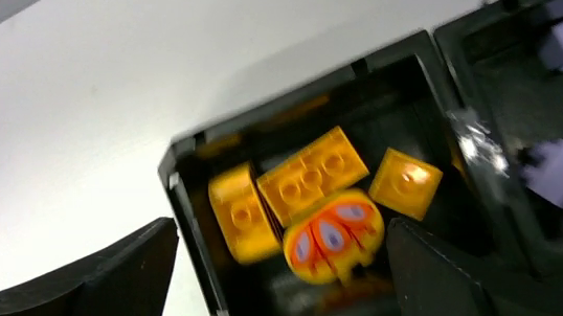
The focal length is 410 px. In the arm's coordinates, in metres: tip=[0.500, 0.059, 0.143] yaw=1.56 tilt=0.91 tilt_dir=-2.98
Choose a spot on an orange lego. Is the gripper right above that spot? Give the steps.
Orange lego: pixel (329, 165)
Spot straight below the gripper: (320, 209)
Gap right in the image ≈ 0.004 m
Gap up in the image ≈ 0.027 m
Image right, in the arm's axes = (cos(yaw), sin(yaw)) = (cos(1.56), sin(1.56)) = (0.011, 1.000)
Image up, in the arm's axes = (-sin(yaw), cos(yaw)) = (-1.000, 0.011)
Move = gap right * image right + gap up * image up = 0.004 * (0.011, 1.000) + 0.027 * (-1.000, 0.011) = (-0.027, 0.004) m
New position = tip + move = (0.500, 0.059) + (-0.027, 0.004) = (0.473, 0.063) m
Distance to move = sqrt((-0.027)^2 + 0.004^2) = 0.027 m
Lined up (within 0.02 m)? 0.027 >= 0.02, so no
